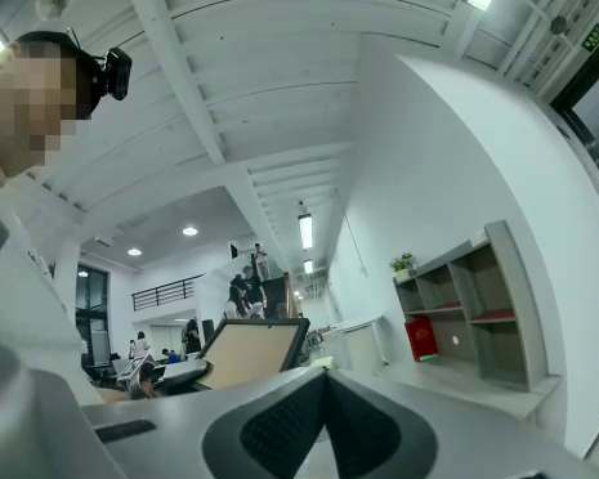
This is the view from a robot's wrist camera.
**Is distance camera to the shelf smaller than 100 cm?**
Yes

**What's the depth to point (374, 142)? Use a full sentence.**
The camera is separated from point (374, 142) by 136.9 cm.

**Is point (367, 304) further away from the camera than point (479, 323)?**
Yes

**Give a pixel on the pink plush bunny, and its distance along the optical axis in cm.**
This image doesn't seem to have a pink plush bunny in it.

